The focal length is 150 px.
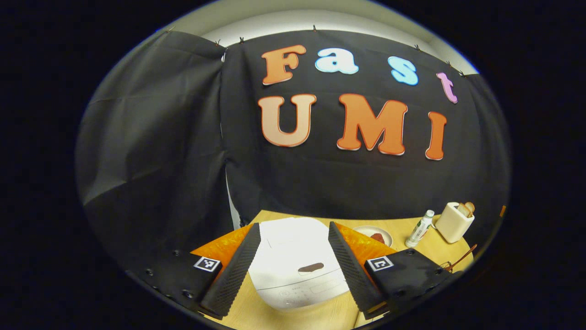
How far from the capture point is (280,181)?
783 mm

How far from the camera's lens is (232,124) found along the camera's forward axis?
77.3 centimetres

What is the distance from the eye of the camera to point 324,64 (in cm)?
56.6

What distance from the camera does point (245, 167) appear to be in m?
0.850

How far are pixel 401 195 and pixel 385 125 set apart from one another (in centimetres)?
41.7

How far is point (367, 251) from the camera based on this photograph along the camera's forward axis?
0.082 m

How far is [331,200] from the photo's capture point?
2.357 feet

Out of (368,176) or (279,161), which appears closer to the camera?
(368,176)

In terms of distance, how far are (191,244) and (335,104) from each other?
115.0 centimetres

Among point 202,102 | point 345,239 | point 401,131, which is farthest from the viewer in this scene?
point 202,102

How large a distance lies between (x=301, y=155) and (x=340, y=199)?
0.323 m

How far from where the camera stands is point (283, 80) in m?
0.649

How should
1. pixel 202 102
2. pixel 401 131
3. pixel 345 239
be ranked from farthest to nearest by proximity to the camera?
pixel 202 102, pixel 401 131, pixel 345 239

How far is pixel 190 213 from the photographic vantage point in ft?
2.020

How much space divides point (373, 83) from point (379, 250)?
0.764 meters

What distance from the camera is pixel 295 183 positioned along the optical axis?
75.7 centimetres

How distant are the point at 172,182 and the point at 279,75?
0.826 m

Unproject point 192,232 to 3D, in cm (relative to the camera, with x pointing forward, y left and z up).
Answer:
(60.3, 56.5, -42.9)

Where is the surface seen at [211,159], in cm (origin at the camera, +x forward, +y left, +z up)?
(75.7, 46.5, 4.0)

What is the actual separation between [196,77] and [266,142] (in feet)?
2.066

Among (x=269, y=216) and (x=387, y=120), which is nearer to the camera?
(x=387, y=120)

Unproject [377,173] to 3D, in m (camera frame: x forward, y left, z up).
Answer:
(0.618, -0.409, -0.047)

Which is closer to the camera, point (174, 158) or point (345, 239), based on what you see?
point (345, 239)
